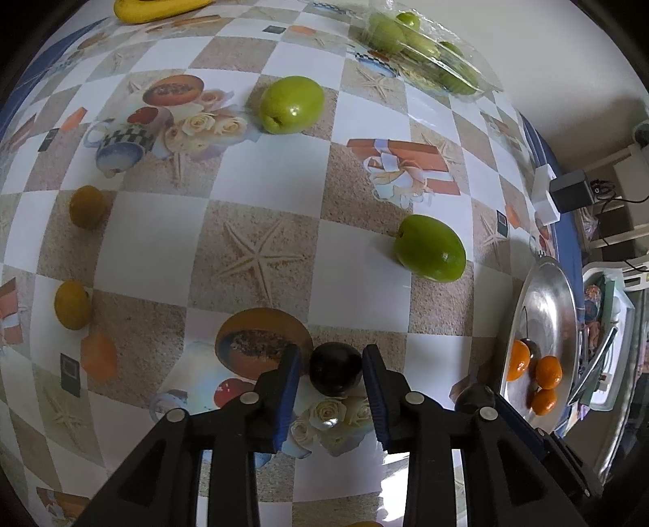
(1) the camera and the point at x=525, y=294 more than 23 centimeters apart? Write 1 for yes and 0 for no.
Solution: 0
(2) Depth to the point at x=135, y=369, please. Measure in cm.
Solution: It's 10.1 centimeters away.
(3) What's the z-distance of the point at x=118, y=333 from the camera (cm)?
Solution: 10.0 centimeters.
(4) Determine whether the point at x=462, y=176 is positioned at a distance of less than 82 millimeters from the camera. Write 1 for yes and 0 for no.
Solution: 0
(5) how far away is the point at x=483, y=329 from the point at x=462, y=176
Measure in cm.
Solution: I get 13.9 centimeters.
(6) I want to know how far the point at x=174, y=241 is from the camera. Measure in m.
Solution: 0.116 meters.
